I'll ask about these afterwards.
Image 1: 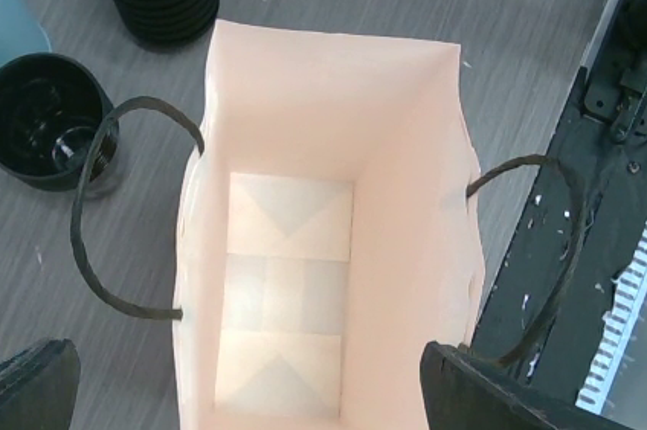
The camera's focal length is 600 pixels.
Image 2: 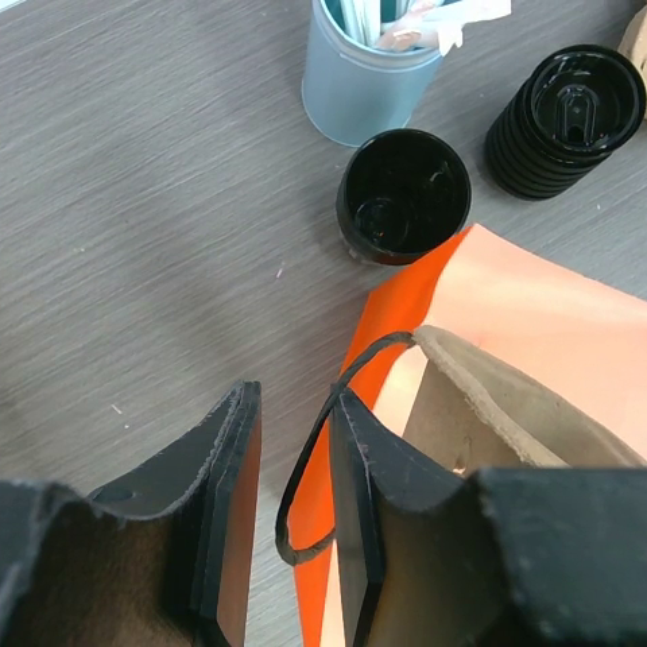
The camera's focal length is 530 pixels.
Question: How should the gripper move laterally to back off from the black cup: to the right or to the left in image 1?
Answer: right

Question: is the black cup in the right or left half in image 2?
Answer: right

